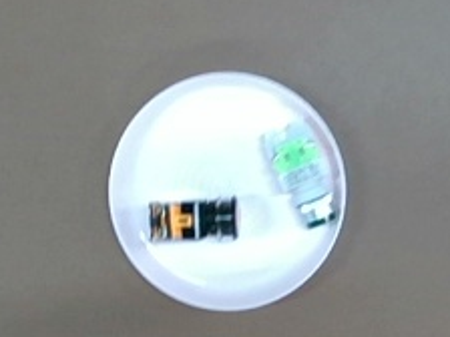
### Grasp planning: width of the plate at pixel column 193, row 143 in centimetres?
18.3 cm

